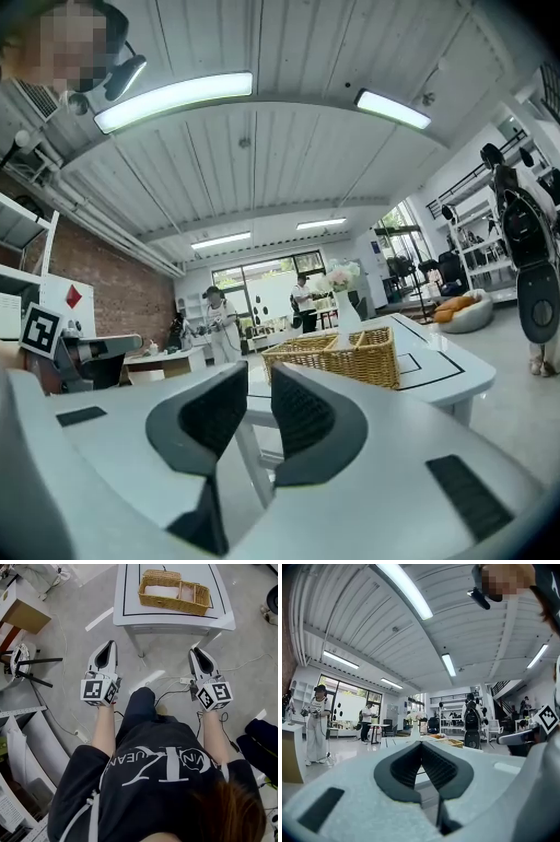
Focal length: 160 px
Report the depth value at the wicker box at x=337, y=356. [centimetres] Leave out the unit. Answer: 31
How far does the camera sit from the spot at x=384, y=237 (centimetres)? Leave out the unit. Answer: 538
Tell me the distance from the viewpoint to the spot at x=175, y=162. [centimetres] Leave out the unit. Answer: 154
